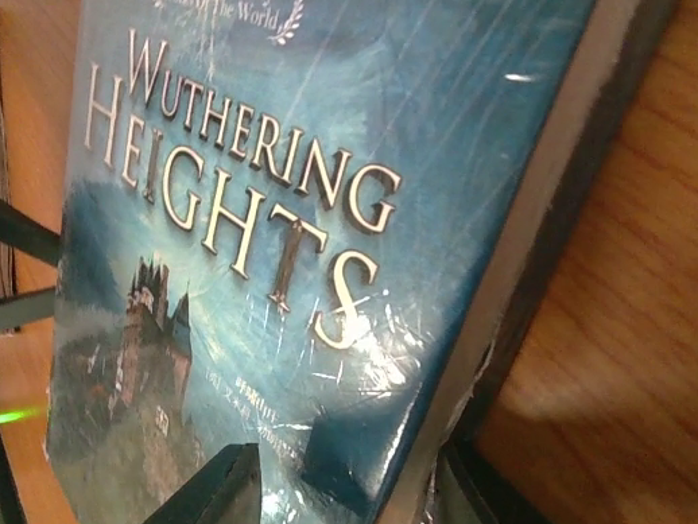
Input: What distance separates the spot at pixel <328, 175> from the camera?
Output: 8.1 centimetres
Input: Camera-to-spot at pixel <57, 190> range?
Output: 24.3 centimetres
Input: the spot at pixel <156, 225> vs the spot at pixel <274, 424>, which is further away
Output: the spot at pixel <156, 225>
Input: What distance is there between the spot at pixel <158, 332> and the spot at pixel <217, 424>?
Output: 3.0 centimetres
